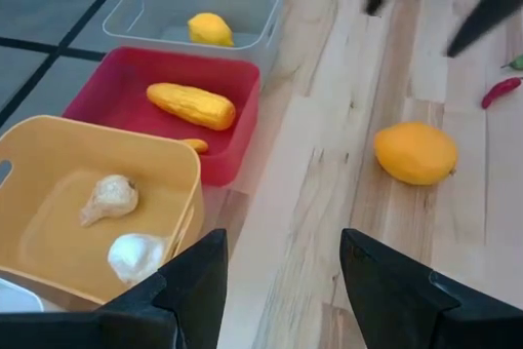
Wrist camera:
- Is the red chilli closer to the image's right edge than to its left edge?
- yes
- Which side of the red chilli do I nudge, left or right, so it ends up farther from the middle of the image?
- left
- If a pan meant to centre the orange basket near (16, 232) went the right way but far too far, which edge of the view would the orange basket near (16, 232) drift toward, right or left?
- right
